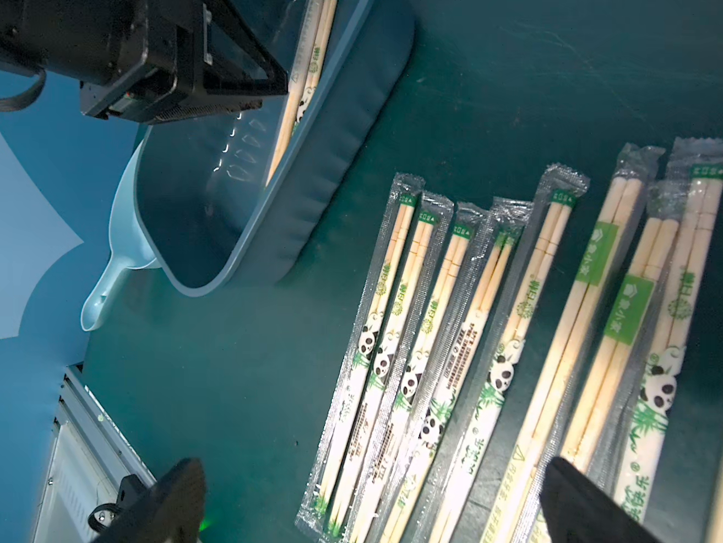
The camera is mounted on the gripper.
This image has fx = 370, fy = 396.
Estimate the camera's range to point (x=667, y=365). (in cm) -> 15.4cm.
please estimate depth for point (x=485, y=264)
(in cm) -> 20.5cm.
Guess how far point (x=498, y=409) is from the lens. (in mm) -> 191mm.
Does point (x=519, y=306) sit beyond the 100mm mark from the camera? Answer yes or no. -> Yes.
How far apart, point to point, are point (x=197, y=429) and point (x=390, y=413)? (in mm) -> 203mm.
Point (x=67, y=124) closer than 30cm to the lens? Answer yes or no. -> No.
